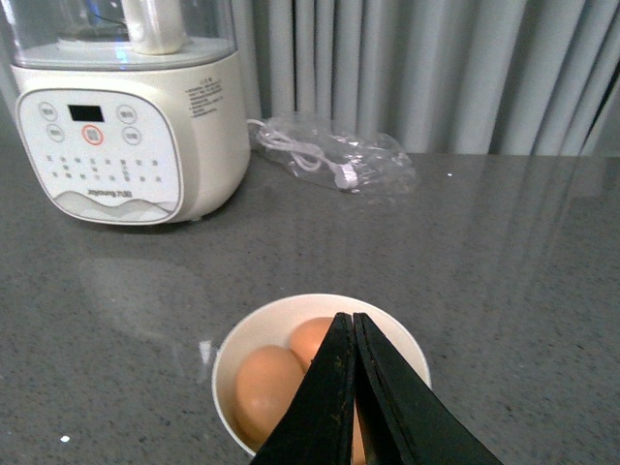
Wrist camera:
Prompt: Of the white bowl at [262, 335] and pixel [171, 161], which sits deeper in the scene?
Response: Pixel [171, 161] is deeper.

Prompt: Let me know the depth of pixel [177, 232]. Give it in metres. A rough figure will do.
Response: Around 0.42 metres.

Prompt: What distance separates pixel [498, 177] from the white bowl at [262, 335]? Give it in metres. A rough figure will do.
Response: I'd say 0.44 metres.

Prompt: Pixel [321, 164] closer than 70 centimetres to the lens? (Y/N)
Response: Y

